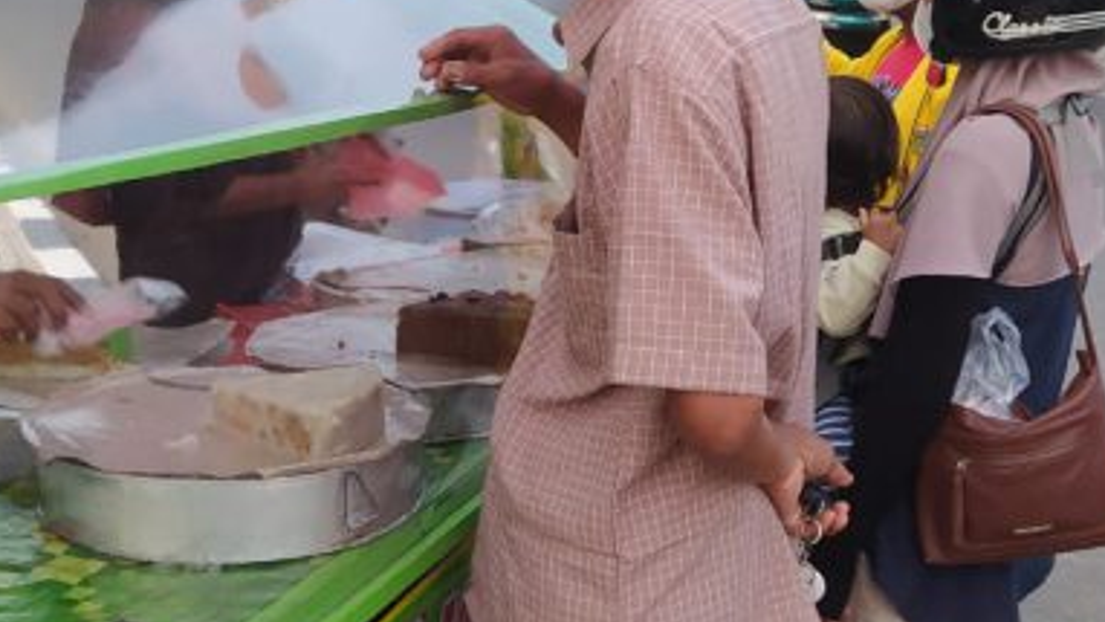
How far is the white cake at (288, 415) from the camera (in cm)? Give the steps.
Endpoints: (212, 422), (385, 411)
Physical size ~ 22.3 cm
Apparent size = sqrt((385 - 212)**2 + (422 - 411)**2) = 173 px
Focal length ~ 1500 px
Distance = focal length * physical size / apparent size = 1500 * 22.3 / 173 = 193.4 cm
